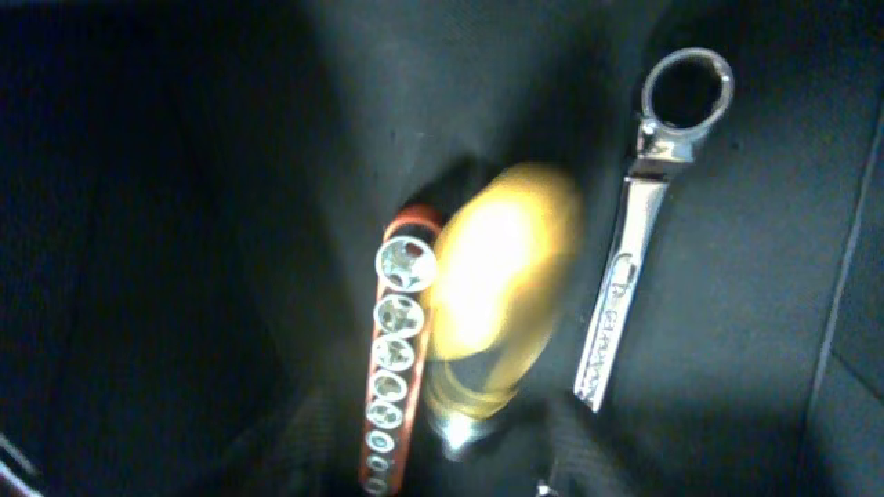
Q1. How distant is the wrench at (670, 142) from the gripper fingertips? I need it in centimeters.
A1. 8.2

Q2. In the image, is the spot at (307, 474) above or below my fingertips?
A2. below

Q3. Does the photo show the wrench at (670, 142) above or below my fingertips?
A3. above

